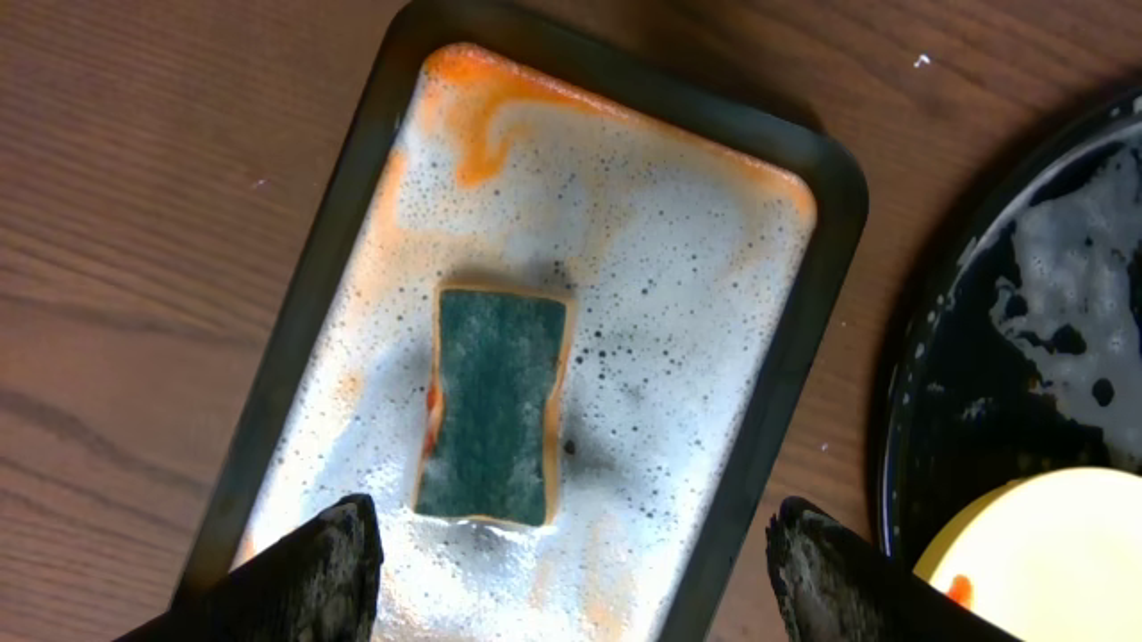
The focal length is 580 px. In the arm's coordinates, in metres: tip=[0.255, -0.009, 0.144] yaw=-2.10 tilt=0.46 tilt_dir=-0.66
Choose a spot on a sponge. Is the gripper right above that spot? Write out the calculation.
Sponge: at (495, 402)
Where the gripper would land: (550, 411)
Gap right in the picture ≈ -0.020 m
Gap up in the picture ≈ 0.003 m
Picture right, in the arm's axes = (cos(yaw), sin(yaw)) = (cos(-2.10), sin(-2.10)) = (-0.505, -0.863)
Picture up, in the arm's axes = (-sin(yaw), cos(yaw)) = (0.863, -0.505)
Move = gap right * picture right + gap up * picture up = -0.020 * (-0.505, -0.863) + 0.003 * (0.863, -0.505) = (0.013, 0.016) m
New position = tip + move = (0.255, -0.009) + (0.013, 0.016) = (0.268, 0.007) m
Length of the move = sqrt(0.013^2 + 0.016^2) = 0.021 m
Lined up (within 0.02 m)? 0.021 >= 0.02, so no
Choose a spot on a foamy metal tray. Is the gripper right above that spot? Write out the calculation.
Foamy metal tray: at (695, 284)
Where the gripper would land: (550, 411)
Gap right in the picture ≈ 0.062 m
Gap up in the picture ≈ 0.051 m
Picture right, in the arm's axes = (cos(yaw), sin(yaw)) = (cos(-2.10), sin(-2.10)) = (-0.505, -0.863)
Picture up, in the arm's axes = (-sin(yaw), cos(yaw)) = (0.863, -0.505)
Move = gap right * picture right + gap up * picture up = 0.062 * (-0.505, -0.863) + 0.051 * (0.863, -0.505) = (0.013, -0.079) m
New position = tip + move = (0.255, -0.009) + (0.013, -0.079) = (0.268, -0.088) m
Length of the move = sqrt(0.013^2 + (-0.079)^2) = 0.080 m
Lined up (within 0.02 m)? 0.080 >= 0.02, so no
